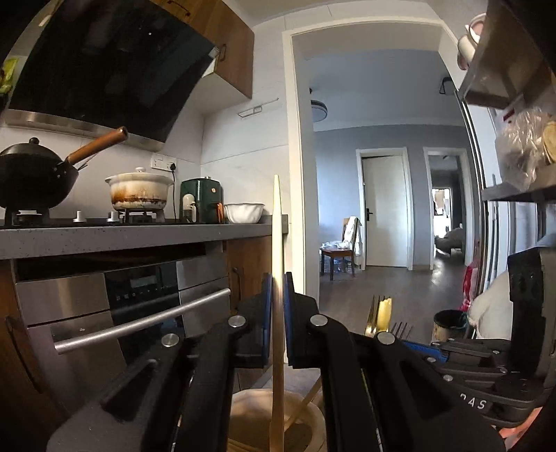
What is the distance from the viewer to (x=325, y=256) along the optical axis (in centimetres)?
317.2

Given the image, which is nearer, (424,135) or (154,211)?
(154,211)

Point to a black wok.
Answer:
(31,177)

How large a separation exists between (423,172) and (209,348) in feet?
12.639

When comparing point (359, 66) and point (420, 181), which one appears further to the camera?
point (420, 181)

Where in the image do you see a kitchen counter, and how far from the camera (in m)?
[139,236], 0.356 m

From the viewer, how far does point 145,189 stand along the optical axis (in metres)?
0.589

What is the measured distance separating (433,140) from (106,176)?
420.9 centimetres

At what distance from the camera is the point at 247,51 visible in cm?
102.9

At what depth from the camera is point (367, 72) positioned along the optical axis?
1960 millimetres

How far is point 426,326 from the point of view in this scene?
48.53 inches

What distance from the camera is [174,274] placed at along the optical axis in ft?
1.529

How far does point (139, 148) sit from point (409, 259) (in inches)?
146.16

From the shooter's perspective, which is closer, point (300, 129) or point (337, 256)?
point (300, 129)

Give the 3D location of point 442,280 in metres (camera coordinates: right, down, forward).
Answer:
(2.294, 0.714, 2.217)

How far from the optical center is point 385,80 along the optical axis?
2026 mm

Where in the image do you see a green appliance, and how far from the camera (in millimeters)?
(200, 198), 1027 millimeters

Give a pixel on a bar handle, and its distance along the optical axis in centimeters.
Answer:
[139,323], 32.2 centimeters

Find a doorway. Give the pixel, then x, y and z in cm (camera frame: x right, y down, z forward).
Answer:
[382, 209], at (184.0, -32.5, 334.5)

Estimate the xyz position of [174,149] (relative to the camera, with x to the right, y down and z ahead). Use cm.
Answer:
(-58.1, -45.2, 107.4)

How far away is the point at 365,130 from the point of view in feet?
10.648

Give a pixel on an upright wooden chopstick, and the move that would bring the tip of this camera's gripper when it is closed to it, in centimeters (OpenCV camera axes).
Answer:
(277,223), offset (0.2, -3.8, 2.8)

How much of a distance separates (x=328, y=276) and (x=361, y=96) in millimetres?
2691
